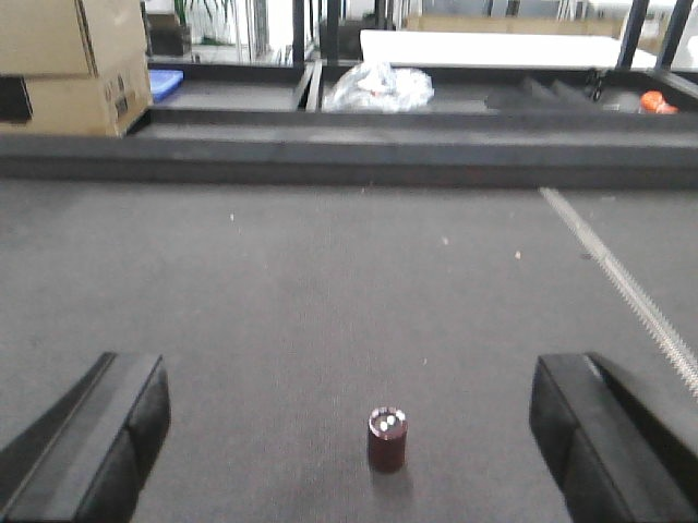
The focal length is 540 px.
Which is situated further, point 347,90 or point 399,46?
point 399,46

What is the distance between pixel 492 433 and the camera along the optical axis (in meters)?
0.459

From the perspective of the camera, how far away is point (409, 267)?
0.670m

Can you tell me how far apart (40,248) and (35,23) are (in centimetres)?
33.2

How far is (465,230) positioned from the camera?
0.754 meters

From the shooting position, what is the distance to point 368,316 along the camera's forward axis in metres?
0.587

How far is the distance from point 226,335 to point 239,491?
0.597ft

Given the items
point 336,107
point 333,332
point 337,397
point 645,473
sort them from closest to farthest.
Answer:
point 645,473
point 337,397
point 333,332
point 336,107

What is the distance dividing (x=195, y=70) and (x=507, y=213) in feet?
4.375

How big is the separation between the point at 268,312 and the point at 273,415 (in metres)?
0.145

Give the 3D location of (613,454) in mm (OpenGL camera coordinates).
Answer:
(42, -34, -86)

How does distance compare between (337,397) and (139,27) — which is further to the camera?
(139,27)

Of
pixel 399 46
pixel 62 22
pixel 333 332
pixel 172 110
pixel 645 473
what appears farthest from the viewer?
pixel 399 46

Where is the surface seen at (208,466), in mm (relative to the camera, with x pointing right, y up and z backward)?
(-110, -176, -425)

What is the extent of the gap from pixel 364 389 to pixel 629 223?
1.663ft

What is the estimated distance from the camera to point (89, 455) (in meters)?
0.084

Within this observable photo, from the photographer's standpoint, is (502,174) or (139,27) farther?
(139,27)

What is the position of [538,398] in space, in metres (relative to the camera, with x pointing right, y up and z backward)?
(0.038, -0.031, -0.109)

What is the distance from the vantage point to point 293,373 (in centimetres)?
51.2

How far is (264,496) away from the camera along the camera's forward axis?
15.87 inches

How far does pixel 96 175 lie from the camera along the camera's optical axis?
86.1 centimetres

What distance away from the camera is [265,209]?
2.616 feet

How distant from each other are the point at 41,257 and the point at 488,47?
1.875m
